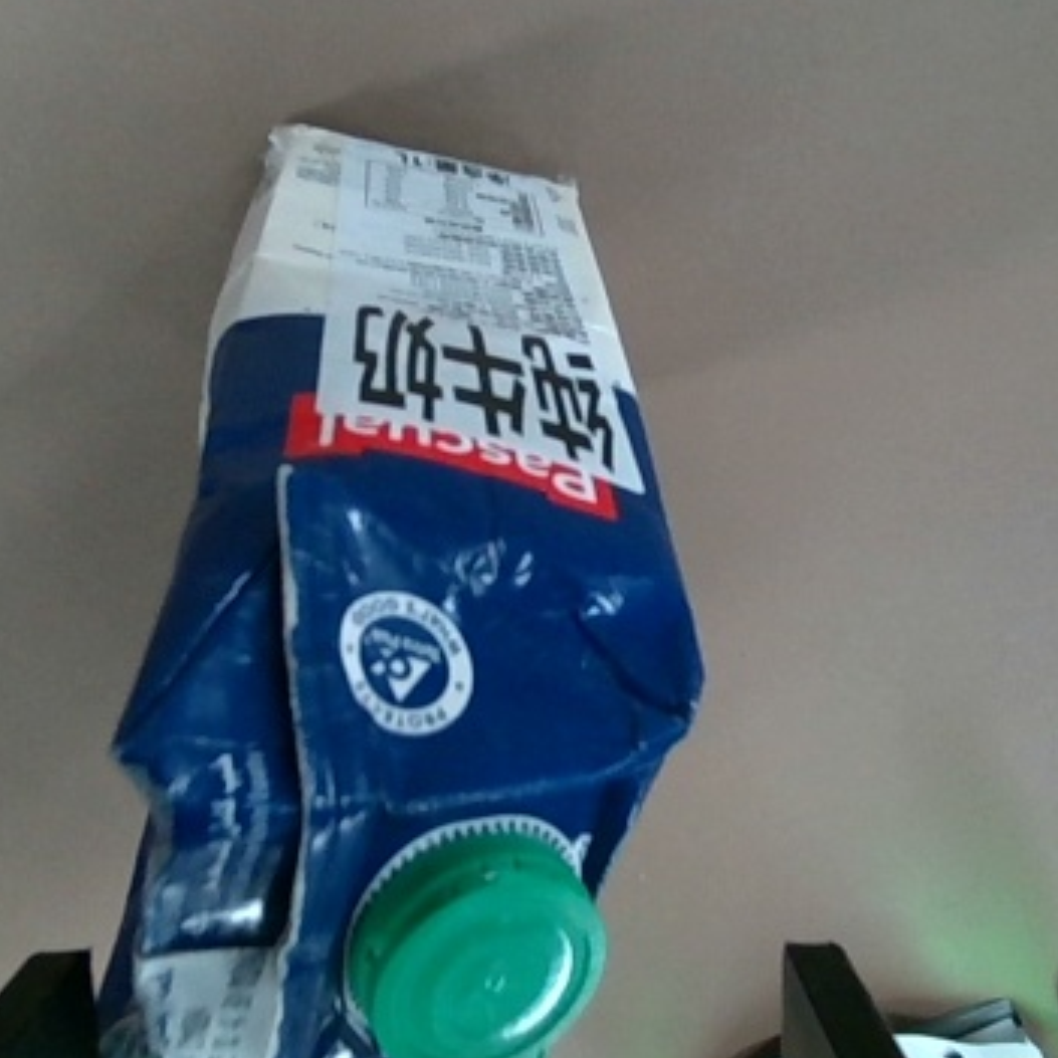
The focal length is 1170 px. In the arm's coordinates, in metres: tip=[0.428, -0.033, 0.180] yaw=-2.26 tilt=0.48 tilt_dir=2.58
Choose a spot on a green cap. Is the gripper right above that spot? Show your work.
Green cap: pixel (480, 944)
Going straight down, the gripper lands at: (439, 965)
Error right in the image ≈ 0.006 m
Error up in the image ≈ 0.026 m
Image right, in the arm's axes = (cos(yaw), sin(yaw)) = (cos(-2.26), sin(-2.26)) = (-0.636, -0.772)
Image up, in the arm's axes = (-sin(yaw), cos(yaw)) = (0.772, -0.636)
Move = error right · image right + error up · image up = 0.006 · (-0.636, -0.772) + 0.026 · (0.772, -0.636) = (0.016, -0.021) m
Target = tip + move = (0.428, -0.033) + (0.016, -0.021) = (0.444, -0.054) m
Distance to move = √(0.016² + (-0.021)²) = 0.026 m
Lined up (within 0.02 m)? 0.026 ≥ 0.02, so no
